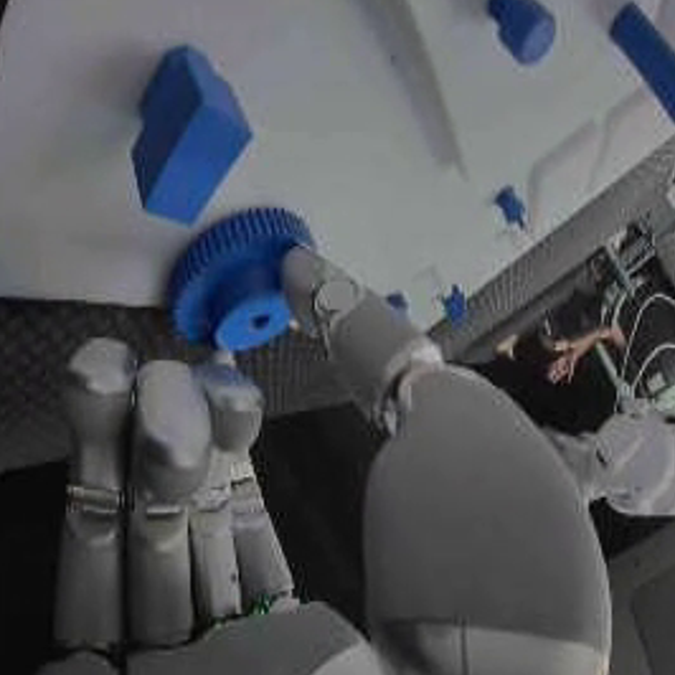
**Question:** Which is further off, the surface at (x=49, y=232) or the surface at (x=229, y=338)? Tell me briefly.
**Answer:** Farther: the surface at (x=229, y=338)

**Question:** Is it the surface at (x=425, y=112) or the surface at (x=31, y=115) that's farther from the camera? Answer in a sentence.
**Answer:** The surface at (x=425, y=112) is the farther one.

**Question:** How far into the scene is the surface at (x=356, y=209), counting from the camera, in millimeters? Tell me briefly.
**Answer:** About 143 mm.

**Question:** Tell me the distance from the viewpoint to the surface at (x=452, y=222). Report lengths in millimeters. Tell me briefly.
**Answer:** 198 mm.

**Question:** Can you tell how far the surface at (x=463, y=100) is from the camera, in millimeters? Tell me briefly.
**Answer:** Around 116 mm.

